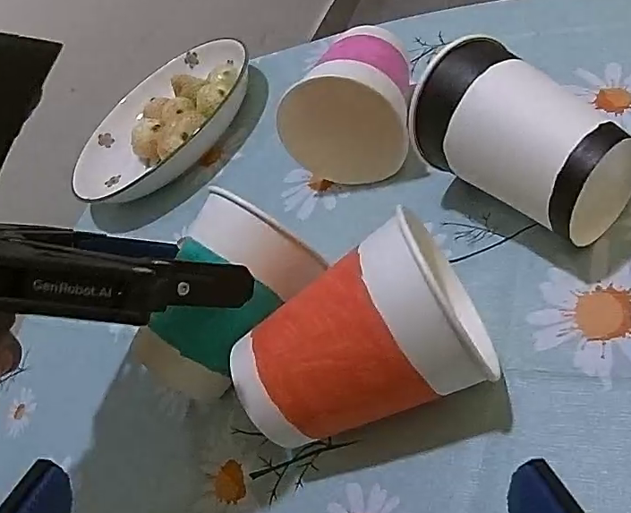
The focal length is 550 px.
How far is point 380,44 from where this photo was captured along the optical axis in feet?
1.054

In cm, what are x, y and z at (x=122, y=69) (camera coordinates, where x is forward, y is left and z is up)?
(86.4, 32.3, 32.7)

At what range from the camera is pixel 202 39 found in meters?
1.023

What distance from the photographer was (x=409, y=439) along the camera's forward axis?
8.55 inches

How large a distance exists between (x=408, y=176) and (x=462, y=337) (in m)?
0.155

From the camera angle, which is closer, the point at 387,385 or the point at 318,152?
the point at 387,385

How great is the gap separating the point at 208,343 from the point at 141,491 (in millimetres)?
100

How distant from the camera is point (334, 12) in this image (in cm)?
139.6

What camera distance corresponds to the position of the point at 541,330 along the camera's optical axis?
217 mm

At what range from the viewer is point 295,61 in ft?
1.551

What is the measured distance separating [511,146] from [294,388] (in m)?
0.131

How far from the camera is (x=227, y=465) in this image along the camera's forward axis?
0.254m

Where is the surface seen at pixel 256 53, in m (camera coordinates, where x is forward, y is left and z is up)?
(1.156, 0.125, 0.451)

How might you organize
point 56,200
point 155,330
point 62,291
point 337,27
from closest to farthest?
point 62,291
point 155,330
point 56,200
point 337,27

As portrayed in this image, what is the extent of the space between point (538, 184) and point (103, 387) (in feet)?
0.949

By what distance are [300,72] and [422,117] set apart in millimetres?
235

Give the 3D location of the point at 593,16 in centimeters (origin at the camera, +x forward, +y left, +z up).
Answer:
(31.9, -19.1, 16.9)

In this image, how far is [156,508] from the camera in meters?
0.258

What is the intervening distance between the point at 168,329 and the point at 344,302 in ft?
0.316

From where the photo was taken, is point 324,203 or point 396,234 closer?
point 396,234

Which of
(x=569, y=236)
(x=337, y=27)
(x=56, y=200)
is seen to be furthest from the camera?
(x=337, y=27)

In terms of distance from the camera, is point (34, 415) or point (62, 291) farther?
point (34, 415)

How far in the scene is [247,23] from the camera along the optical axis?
3.716ft
